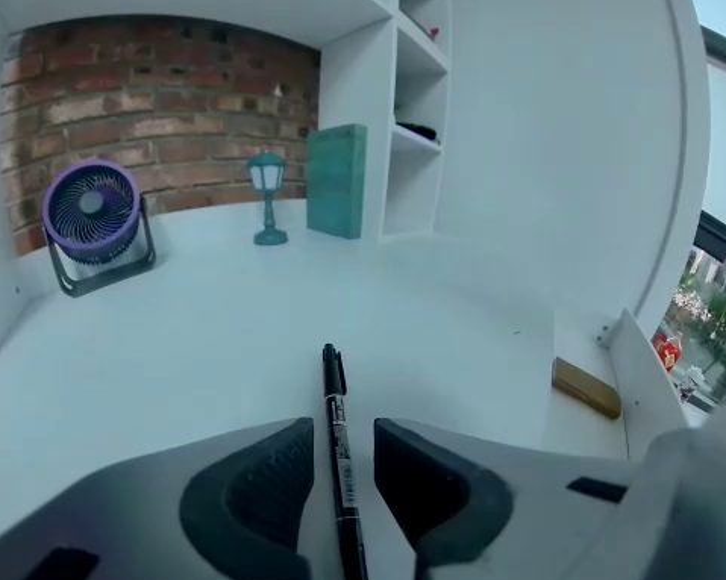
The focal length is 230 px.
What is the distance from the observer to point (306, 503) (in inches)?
3.01

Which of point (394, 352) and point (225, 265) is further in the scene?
point (225, 265)

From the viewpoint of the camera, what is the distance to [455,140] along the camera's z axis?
654 millimetres

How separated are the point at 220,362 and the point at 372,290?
0.192 metres

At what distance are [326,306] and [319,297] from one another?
23 mm

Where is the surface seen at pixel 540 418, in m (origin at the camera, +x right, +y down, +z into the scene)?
(0.130, 0.089, 0.129)

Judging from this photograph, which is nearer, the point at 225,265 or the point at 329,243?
the point at 225,265

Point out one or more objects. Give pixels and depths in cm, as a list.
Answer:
- pen [332,377]: 14.0 cm

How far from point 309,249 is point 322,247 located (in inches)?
1.00

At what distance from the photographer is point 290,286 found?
27.6cm

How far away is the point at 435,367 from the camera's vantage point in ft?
0.566

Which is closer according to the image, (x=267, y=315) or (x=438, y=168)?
(x=267, y=315)

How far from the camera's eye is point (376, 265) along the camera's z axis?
37.5 cm

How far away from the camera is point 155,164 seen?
0.343 meters

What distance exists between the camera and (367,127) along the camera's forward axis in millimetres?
444

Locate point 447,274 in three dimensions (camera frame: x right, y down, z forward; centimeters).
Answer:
(14.1, -2.6, 37.3)

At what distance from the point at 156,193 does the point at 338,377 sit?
1.815 feet

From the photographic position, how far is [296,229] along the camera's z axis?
1.923 feet
